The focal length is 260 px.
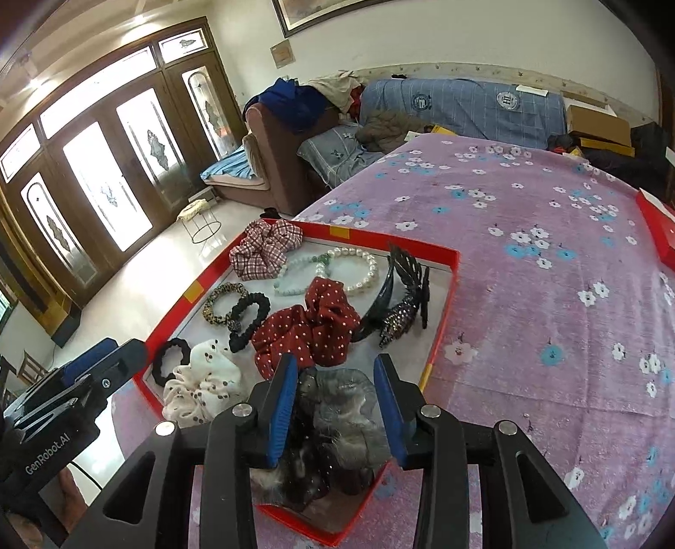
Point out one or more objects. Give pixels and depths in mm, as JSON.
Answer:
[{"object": "grey gauzy scrunchie", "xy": [339, 408], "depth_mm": 133}]

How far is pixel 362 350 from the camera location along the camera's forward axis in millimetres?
210

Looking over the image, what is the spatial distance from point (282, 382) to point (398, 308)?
0.129 metres

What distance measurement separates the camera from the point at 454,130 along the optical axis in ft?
4.295

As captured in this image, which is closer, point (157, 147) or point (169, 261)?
point (169, 261)

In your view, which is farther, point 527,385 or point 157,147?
point 157,147

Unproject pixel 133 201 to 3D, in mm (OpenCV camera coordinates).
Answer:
(-2464, -935, 2405)

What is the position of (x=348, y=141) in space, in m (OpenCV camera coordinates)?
(0.074, -0.900, 1.617)

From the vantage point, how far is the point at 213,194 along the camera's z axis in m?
2.777

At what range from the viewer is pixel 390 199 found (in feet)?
1.268

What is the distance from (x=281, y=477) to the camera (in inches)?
4.46

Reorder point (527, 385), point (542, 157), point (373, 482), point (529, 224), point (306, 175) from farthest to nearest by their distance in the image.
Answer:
point (306, 175) > point (542, 157) > point (529, 224) > point (527, 385) > point (373, 482)

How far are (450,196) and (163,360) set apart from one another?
1.456ft

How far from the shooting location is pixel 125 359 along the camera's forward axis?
10.9 centimetres

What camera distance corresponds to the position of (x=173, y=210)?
9.411ft

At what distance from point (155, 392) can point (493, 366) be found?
1.060 ft

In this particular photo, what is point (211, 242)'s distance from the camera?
85.59 inches

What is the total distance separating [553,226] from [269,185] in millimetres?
1905
